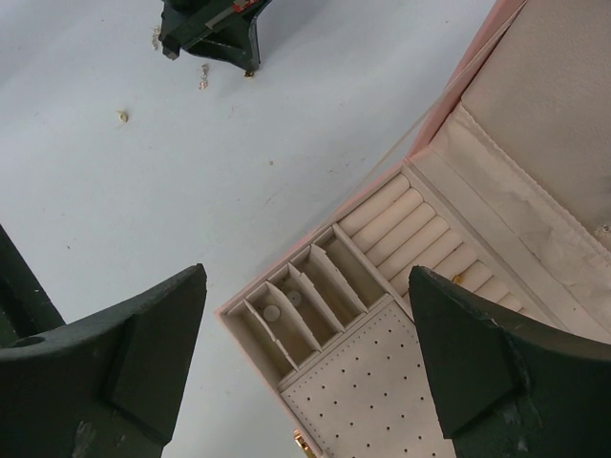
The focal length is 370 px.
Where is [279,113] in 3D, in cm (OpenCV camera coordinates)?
(-3.0, -11.5, 36.2)

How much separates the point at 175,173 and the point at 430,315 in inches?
12.08

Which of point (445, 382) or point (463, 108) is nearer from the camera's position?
point (445, 382)

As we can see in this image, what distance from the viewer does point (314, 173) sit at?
0.35m

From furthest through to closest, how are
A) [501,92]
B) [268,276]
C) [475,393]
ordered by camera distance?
[268,276], [501,92], [475,393]

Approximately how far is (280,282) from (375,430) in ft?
0.37

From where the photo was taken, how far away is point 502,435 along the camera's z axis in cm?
7.9

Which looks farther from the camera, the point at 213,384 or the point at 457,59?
the point at 457,59

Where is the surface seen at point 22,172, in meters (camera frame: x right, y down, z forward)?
(-0.301, -0.062, 0.387)

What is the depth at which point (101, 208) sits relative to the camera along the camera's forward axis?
36.8 cm

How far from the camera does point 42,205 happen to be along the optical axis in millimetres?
377

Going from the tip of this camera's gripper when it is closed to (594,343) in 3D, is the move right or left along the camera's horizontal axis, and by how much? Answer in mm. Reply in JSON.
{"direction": "right", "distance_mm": 59}

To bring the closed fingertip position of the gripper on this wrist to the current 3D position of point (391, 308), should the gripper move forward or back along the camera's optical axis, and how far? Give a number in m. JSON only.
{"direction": "forward", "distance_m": 0.097}

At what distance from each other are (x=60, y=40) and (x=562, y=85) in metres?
0.48

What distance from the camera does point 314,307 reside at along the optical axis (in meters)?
0.26

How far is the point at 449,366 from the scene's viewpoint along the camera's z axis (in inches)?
4.25

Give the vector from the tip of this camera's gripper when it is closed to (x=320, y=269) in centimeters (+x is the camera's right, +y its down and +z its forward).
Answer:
(0.9, 1.0, 11.8)

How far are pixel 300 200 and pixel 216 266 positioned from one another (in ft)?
0.32

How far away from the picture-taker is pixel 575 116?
0.531 feet

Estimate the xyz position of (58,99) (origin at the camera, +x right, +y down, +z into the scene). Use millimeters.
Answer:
(-270, -142, 396)

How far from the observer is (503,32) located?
165 mm

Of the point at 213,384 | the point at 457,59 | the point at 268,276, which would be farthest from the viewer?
the point at 457,59

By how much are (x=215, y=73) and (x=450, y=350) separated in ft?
1.18

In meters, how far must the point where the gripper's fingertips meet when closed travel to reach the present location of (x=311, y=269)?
0.12

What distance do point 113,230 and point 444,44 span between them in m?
0.37

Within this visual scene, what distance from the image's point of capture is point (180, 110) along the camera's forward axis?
37.6 centimetres

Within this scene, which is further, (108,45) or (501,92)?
(108,45)
